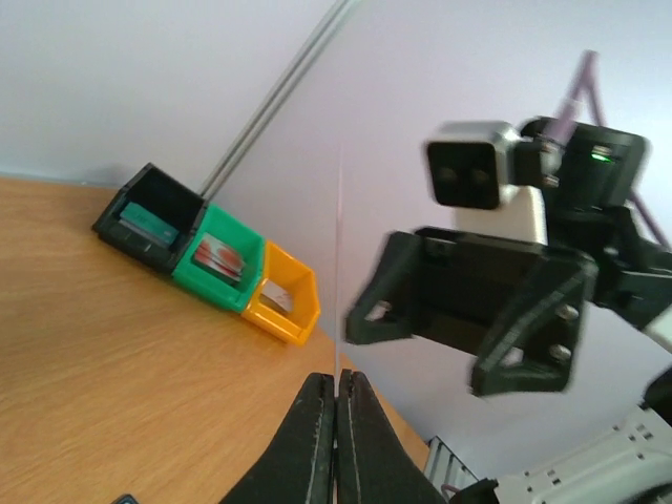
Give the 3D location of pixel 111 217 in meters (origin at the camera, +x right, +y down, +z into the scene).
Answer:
(-0.305, -0.043, 0.564)

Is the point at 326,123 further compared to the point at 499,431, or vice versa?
the point at 326,123

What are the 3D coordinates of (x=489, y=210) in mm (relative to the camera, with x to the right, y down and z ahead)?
(86, -21, 226)

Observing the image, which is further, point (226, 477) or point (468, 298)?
point (226, 477)

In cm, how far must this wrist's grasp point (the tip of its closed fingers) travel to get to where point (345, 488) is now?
4.0

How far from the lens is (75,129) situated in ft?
1.986

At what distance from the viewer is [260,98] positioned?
0.863 m

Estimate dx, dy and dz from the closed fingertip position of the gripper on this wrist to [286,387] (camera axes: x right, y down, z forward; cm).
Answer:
(-7.0, 17.4, 51.9)

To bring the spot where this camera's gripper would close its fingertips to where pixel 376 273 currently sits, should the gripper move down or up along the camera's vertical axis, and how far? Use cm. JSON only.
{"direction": "up", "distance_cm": 2.1}

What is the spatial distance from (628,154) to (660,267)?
8.0 centimetres

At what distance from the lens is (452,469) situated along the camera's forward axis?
74.8 cm

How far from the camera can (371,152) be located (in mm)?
822

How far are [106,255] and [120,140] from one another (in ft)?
0.733

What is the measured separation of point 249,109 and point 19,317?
59.4cm

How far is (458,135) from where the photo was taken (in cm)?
20.9

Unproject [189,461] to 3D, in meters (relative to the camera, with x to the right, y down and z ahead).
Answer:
(-0.147, 0.218, 0.419)

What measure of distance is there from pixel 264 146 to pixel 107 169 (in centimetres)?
32.5

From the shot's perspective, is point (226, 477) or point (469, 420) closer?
point (226, 477)

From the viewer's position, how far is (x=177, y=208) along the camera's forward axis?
713mm

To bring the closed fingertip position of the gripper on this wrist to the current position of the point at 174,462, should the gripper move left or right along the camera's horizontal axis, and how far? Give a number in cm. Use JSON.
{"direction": "left", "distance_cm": 15.8}

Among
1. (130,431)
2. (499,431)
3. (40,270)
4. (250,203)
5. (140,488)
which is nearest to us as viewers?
(140,488)

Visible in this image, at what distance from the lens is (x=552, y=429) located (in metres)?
0.732

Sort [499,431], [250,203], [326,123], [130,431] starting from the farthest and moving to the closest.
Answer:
[250,203]
[326,123]
[499,431]
[130,431]

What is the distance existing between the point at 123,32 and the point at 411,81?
1.623 ft

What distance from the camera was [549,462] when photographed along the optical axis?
1.516 feet

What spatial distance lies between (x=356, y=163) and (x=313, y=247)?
196 millimetres

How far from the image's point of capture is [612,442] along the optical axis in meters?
0.433
